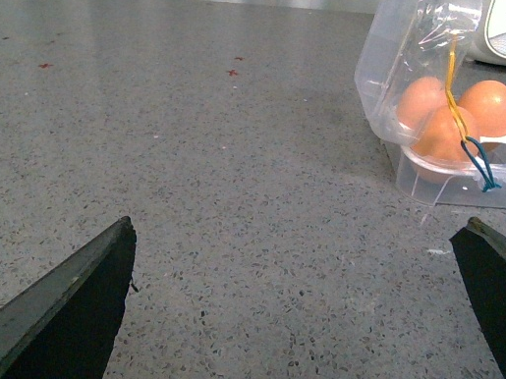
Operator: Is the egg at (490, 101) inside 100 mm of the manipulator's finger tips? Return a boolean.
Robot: false
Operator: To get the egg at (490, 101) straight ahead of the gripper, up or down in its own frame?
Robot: down
